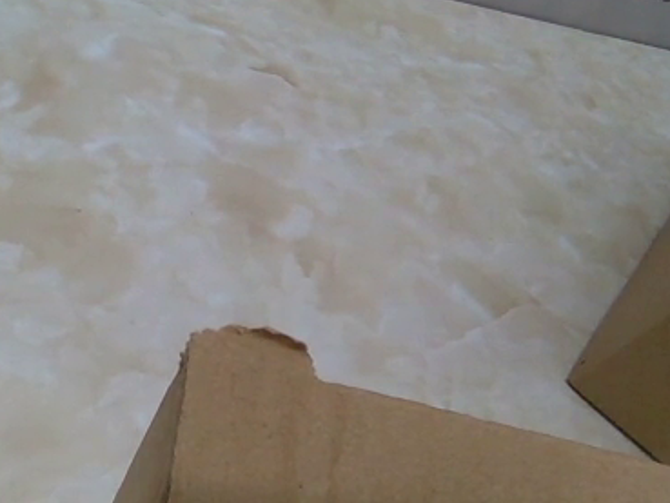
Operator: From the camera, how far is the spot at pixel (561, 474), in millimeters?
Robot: Approximately 105 millimeters
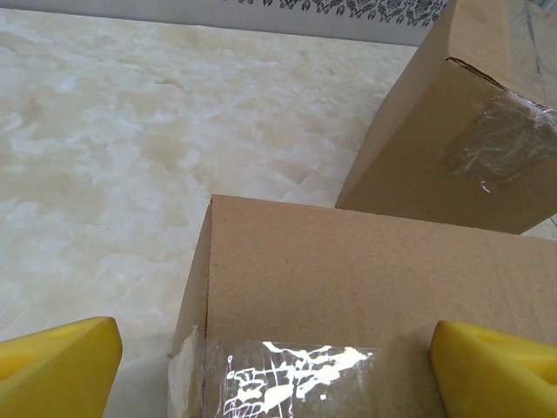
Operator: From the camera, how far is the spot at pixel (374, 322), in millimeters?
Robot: Approximately 94 millimeters
